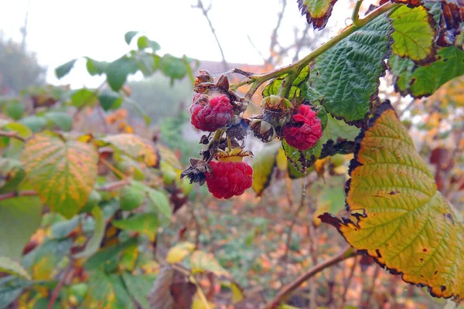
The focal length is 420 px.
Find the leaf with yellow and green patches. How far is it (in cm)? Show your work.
Pixel: (60, 171)
Opposite edges: (36, 134), (83, 205)
Span in pixels = √((83 - 36)² + (205 - 134)²) = 85 px
Physical span ≈ 5.6 cm
Distance from the camera = focal length · physical span / span in pixels = 420 · 5.6 / 85 = 27.7 cm
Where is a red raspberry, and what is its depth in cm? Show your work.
Pixel: (229, 178)
Opposite edges: (206, 184), (252, 173)
Span in pixels = √((252 - 206)² + (184 - 173)²) = 47 px
Physical span ≈ 1.8 cm
Distance from the camera = focal length · physical span / span in pixels = 420 · 1.8 / 47 = 16.1 cm
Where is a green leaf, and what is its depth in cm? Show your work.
Pixel: (353, 70)
Opposite edges: (330, 113), (383, 15)
Span in pixels = √((383 - 330)² + (113 - 15)²) = 111 px
Physical span ≈ 4.4 cm
Distance from the camera = focal length · physical span / span in pixels = 420 · 4.4 / 111 = 16.6 cm
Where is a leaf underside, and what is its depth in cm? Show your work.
Pixel: (401, 211)
Opposite edges: (366, 130), (441, 296)
Span in pixels = √((441 - 366)² + (296 - 130)²) = 182 px
Physical span ≈ 7.5 cm
Distance from the camera = focal length · physical span / span in pixels = 420 · 7.5 / 182 = 17.3 cm
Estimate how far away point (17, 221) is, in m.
0.310
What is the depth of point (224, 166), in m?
0.166
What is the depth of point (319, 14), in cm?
15.5
